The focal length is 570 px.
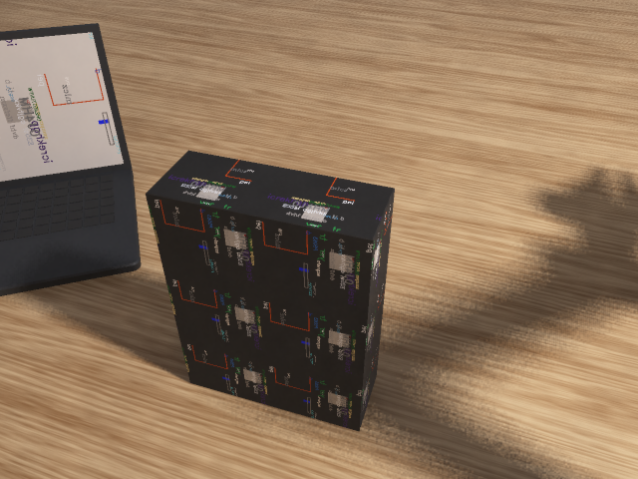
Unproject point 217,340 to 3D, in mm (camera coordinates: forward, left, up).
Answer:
(479, 84, -85)

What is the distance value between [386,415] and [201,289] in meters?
0.202

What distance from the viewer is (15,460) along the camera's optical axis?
1.568 ft

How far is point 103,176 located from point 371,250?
542 millimetres

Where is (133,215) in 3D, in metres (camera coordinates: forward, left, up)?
(0.718, 0.232, 0.031)

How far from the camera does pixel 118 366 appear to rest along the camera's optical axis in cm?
55.2

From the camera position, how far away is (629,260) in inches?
26.23

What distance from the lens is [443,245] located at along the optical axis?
27.11 inches

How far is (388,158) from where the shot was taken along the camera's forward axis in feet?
2.772

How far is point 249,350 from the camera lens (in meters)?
0.473

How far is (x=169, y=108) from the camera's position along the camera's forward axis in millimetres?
969

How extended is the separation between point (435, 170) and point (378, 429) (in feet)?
1.423

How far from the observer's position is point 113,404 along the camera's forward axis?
519mm

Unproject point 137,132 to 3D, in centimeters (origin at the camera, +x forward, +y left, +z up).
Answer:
(90.6, 28.6, 16.9)

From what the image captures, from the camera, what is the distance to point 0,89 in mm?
711

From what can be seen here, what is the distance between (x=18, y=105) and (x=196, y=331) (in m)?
0.442
